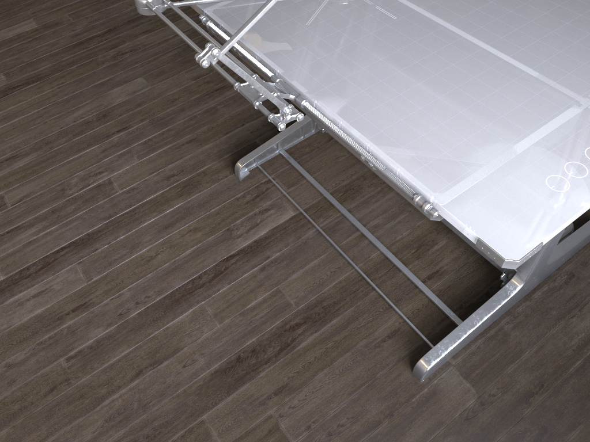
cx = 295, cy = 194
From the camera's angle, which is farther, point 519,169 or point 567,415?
point 567,415

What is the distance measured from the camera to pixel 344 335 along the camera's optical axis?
5.33 ft

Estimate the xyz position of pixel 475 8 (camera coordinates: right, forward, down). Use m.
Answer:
(0.48, 1.36, -0.50)

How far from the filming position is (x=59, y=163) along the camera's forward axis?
2237 mm

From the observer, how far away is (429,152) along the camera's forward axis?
1032 millimetres

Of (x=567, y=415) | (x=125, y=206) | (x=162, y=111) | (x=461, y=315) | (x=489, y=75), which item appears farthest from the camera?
(x=162, y=111)

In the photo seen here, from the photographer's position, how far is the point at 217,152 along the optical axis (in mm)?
2199

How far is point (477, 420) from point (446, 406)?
88 millimetres

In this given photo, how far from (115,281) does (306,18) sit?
1.13m

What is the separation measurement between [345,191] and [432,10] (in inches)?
32.0

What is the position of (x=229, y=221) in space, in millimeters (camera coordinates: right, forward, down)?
(-253, 1955, 103)

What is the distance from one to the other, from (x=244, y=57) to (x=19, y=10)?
8.06ft

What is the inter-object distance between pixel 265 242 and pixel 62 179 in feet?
3.15

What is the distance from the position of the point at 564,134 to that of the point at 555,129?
22mm

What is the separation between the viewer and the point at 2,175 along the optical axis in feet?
7.28

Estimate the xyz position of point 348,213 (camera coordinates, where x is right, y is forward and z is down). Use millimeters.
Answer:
(201, 1906, 73)

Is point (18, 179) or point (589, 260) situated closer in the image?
point (589, 260)

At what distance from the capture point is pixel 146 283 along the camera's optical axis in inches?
71.2

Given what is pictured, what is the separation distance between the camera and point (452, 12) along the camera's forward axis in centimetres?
136

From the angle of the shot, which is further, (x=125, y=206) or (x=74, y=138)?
(x=74, y=138)

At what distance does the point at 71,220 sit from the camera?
202cm

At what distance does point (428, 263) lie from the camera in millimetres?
1766

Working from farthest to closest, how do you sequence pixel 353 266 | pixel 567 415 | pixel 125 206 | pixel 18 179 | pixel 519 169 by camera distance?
pixel 18 179 > pixel 125 206 > pixel 353 266 > pixel 567 415 > pixel 519 169
